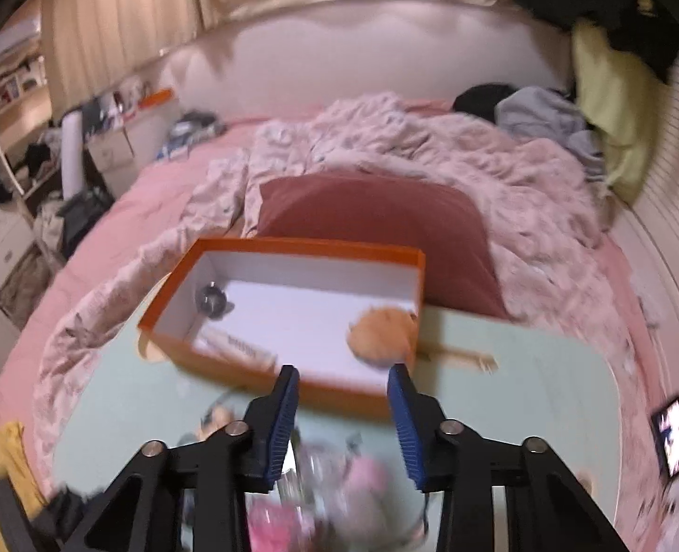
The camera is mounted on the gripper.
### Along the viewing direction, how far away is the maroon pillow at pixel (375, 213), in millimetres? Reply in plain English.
It's 296mm away.

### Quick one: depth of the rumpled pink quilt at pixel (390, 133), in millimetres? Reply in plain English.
Maybe 685mm.

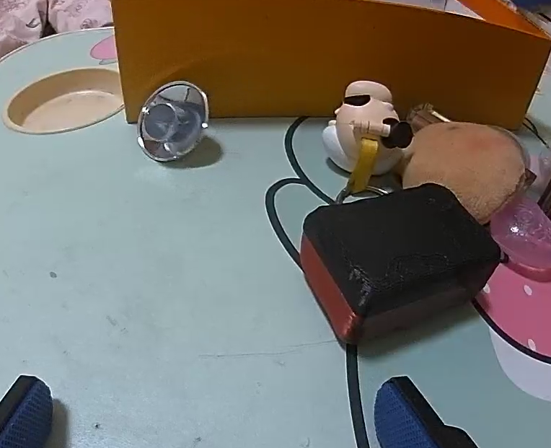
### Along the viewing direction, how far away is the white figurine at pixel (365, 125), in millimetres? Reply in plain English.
It's 170mm away.

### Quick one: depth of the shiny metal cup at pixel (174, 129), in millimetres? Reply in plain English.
Maybe 175mm.

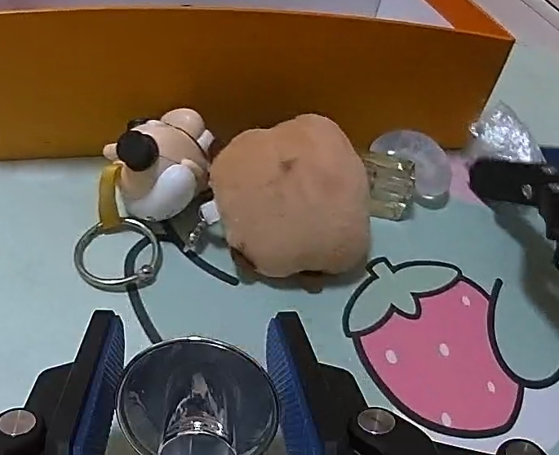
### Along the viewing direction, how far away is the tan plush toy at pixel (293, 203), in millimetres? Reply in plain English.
It's 151mm away.

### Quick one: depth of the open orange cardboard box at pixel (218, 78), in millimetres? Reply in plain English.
Maybe 175mm.

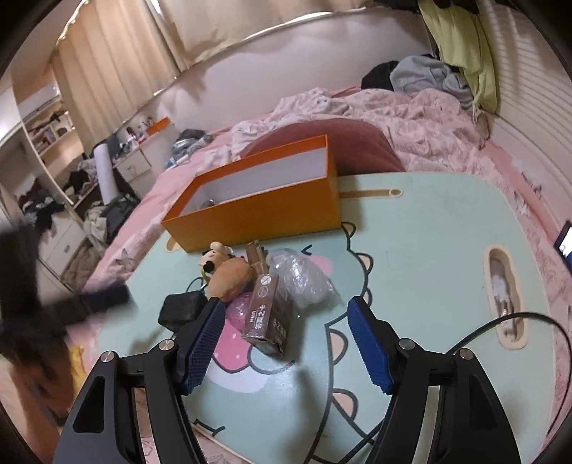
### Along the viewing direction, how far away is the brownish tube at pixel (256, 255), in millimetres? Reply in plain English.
It's 231mm away.

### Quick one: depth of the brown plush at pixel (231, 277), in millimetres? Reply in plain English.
Maybe 197mm.

